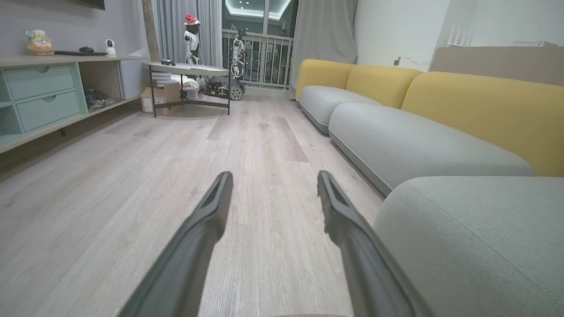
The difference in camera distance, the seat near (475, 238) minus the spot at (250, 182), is -0.72 metres.
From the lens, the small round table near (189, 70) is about 1.91 metres away.
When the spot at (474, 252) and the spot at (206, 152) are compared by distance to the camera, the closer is the spot at (474, 252).
